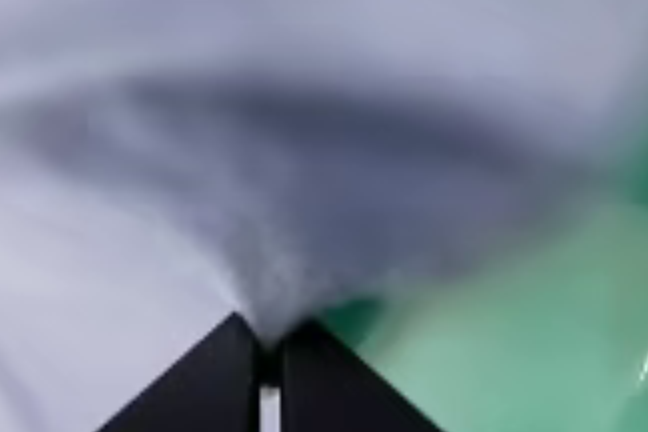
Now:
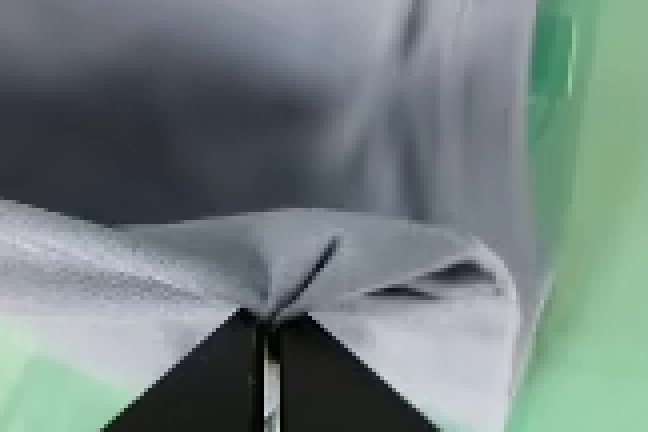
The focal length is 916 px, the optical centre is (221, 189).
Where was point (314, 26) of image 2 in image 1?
out of view
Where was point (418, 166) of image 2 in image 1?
out of view
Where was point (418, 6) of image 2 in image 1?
out of view
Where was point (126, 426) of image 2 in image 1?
on the gripper
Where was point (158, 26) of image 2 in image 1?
out of view
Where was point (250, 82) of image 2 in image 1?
out of view
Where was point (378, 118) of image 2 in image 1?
out of view
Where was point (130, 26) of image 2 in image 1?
out of view
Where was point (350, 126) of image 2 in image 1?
out of view
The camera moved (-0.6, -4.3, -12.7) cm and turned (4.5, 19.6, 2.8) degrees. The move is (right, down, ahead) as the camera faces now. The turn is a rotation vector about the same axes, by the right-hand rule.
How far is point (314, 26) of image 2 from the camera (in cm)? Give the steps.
In image 1: out of view, so can't triangulate
Depth ≈ 29.1 cm
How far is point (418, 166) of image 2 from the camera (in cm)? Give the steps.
In image 1: out of view, so can't triangulate
Depth ≈ 29.1 cm
